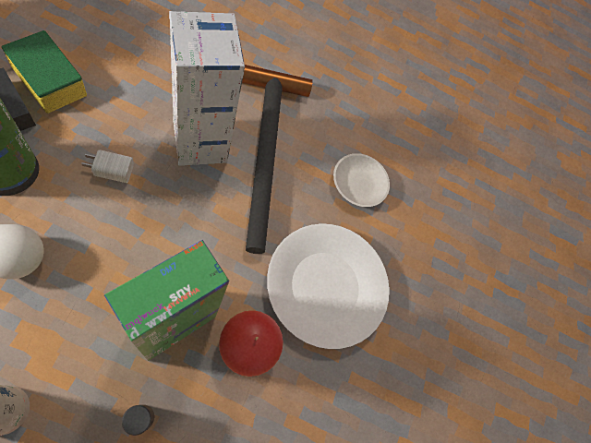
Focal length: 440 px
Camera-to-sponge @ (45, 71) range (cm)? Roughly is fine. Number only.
55

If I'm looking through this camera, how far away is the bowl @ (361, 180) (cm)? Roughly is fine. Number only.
64

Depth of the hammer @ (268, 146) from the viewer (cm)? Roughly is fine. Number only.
60

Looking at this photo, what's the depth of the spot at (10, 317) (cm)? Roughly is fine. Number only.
47

